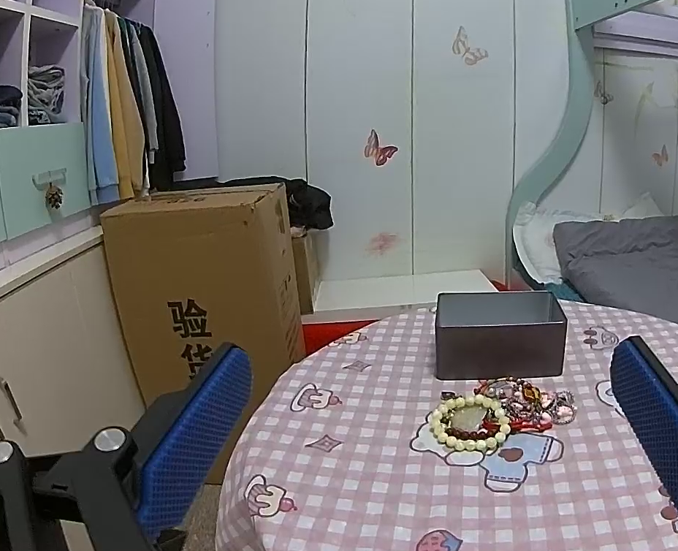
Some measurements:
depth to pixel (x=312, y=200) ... 5 feet
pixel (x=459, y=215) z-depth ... 6 feet
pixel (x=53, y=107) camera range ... 3 feet
